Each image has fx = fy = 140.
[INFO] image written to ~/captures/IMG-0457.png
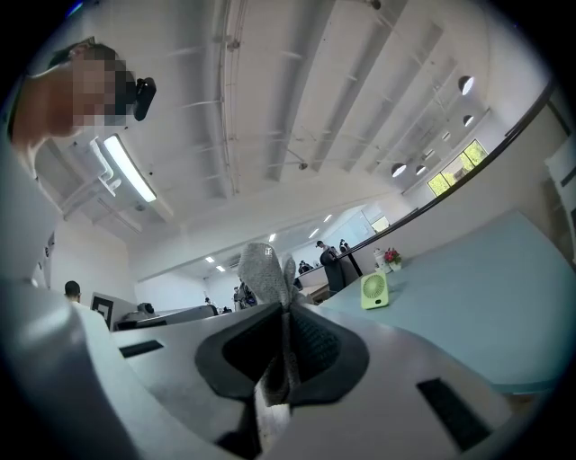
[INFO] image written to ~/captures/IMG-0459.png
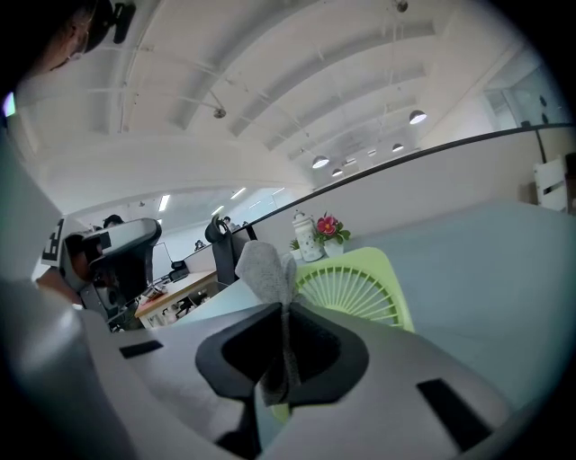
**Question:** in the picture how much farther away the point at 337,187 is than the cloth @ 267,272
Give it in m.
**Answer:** 0.42 meters.

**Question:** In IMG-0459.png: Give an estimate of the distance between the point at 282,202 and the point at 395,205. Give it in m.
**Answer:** 5.24 meters.

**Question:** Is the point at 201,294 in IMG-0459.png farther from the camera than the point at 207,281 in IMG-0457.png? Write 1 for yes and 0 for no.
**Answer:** 0

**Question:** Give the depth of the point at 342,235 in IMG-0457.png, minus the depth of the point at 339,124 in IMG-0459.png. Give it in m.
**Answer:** 2.09 meters.

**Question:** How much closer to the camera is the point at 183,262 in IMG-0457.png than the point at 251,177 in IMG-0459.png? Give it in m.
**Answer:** 1.06 meters.

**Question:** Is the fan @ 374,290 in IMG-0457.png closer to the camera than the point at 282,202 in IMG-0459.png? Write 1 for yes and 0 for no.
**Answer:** 1

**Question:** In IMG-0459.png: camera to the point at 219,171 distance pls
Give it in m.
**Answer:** 2.63 meters.

